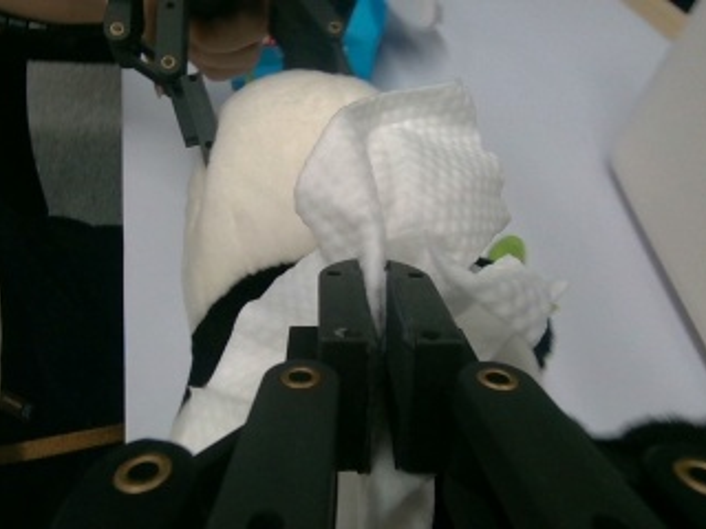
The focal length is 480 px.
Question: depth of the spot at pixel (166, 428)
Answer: 22.6 cm

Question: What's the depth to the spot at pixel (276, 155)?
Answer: 15.1 cm

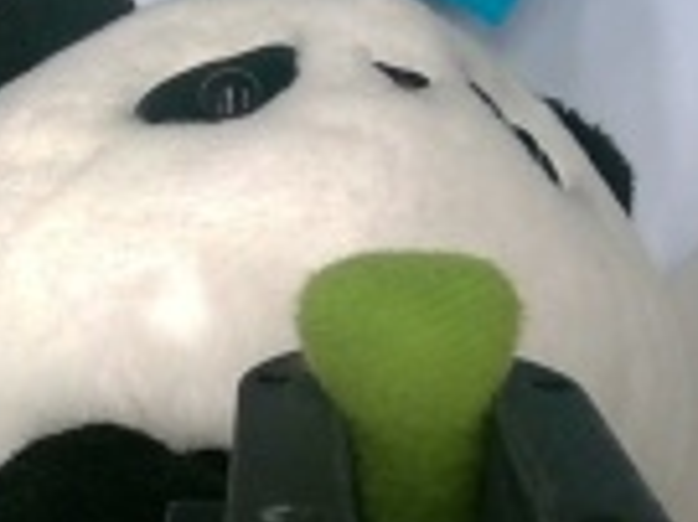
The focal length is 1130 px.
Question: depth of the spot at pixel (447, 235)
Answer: 14.0 cm

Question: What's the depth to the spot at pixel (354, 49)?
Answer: 17.3 cm

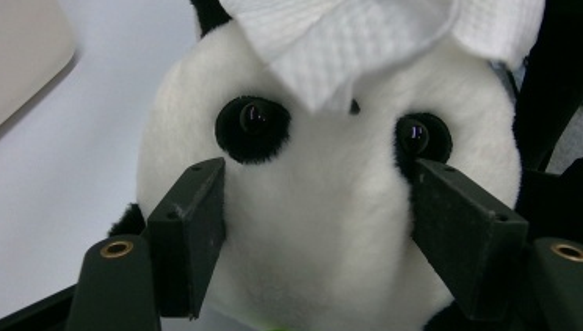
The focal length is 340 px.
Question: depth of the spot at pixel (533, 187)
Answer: 38.2 cm

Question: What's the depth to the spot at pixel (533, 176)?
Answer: 40.7 cm

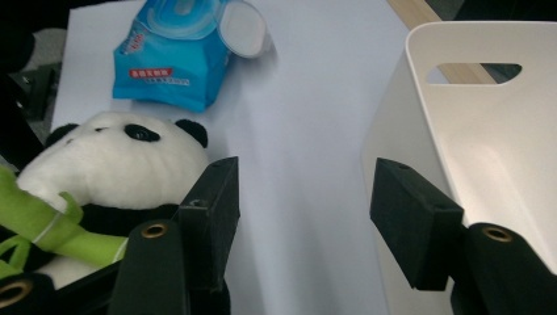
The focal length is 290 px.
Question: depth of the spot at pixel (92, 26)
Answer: 42.3 cm

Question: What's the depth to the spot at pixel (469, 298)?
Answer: 6.3 cm

